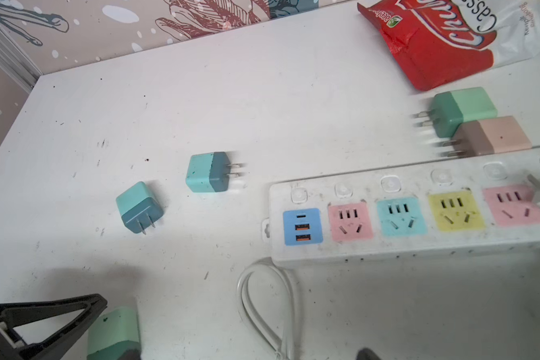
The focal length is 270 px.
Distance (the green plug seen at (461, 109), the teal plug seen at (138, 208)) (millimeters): 355
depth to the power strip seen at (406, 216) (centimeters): 23.4
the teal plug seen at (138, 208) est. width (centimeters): 4.5
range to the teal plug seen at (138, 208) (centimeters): 31.4
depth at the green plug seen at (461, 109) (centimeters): 27.2
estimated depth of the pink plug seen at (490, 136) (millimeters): 252
